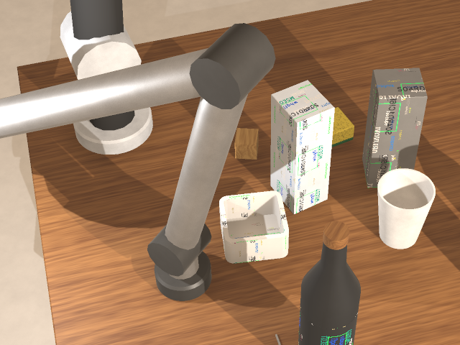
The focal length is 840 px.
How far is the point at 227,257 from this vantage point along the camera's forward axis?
132.7 cm

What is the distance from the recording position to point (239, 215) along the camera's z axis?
1388 millimetres

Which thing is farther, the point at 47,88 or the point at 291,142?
the point at 291,142

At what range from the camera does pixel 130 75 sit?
3.183 feet

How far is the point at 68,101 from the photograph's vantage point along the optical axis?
1.018 metres

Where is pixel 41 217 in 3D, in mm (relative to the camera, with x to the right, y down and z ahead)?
(-319, 76, 1410)

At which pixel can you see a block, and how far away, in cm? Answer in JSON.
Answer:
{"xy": [246, 143], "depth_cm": 146.2}

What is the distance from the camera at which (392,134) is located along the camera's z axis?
4.395ft

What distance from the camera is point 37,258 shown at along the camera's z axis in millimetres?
2151

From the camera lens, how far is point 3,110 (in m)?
1.077

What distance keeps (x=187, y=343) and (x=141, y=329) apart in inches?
2.90

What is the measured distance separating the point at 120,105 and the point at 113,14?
39.4 cm

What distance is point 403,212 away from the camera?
49.49 inches

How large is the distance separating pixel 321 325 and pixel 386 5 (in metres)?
0.939

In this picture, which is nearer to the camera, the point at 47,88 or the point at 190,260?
the point at 47,88

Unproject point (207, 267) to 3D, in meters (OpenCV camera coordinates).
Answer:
(-0.035, 0.145, 1.284)

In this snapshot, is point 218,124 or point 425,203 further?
point 425,203

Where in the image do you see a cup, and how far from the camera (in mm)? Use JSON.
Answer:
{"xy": [405, 195], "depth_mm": 1343}

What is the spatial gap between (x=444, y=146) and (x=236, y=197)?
1.337 ft
